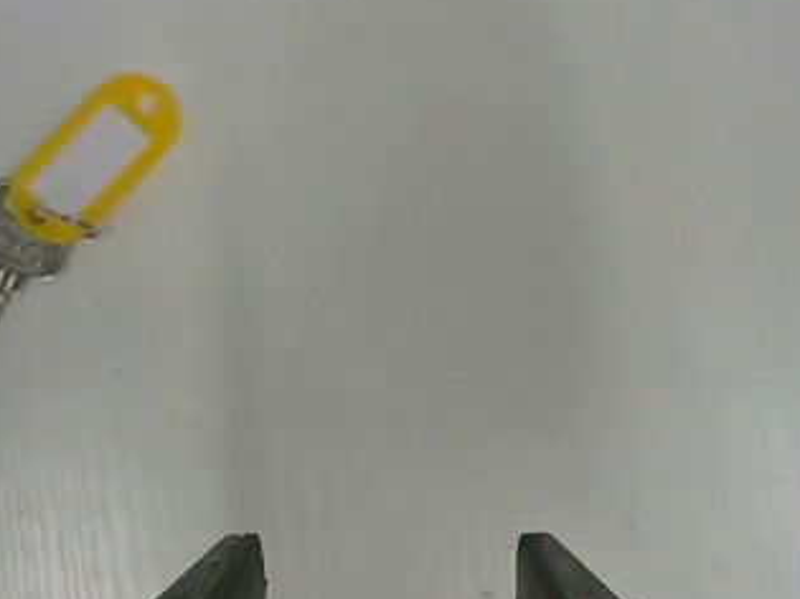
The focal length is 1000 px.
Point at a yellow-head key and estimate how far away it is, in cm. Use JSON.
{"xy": [67, 189], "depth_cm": 23.9}
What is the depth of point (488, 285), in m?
0.259
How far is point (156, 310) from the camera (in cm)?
24.5
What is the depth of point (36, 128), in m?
0.239
